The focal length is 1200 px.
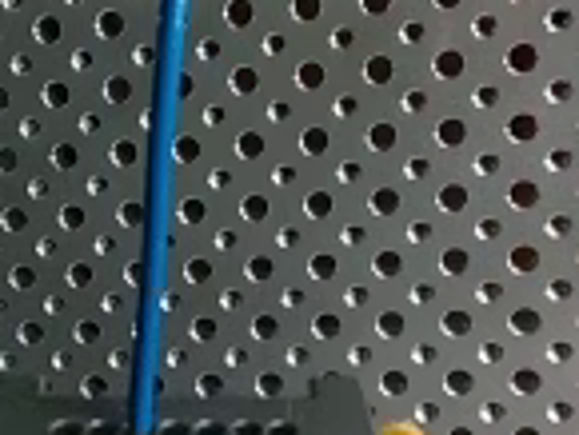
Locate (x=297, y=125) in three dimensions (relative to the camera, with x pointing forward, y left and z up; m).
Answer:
(0.370, -0.002, 0.028)

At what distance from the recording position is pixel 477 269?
377mm

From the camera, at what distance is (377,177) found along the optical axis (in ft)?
1.22

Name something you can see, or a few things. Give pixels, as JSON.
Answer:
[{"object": "blue cable", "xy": [165, 117]}]

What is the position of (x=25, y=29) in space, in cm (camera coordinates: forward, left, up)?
(37.1, 8.2, 5.8)

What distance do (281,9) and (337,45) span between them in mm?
20

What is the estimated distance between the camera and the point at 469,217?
372mm

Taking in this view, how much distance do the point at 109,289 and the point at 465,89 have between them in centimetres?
12.9

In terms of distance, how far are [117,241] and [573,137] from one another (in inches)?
5.60

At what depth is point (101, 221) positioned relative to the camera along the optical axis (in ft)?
1.26

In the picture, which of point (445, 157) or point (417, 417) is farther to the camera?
point (417, 417)

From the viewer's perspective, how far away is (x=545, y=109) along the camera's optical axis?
1.186 ft

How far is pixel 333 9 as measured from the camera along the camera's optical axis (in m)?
0.36

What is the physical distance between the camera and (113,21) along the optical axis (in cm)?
37.2

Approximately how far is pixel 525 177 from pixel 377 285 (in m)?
0.06

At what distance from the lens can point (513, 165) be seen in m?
0.37
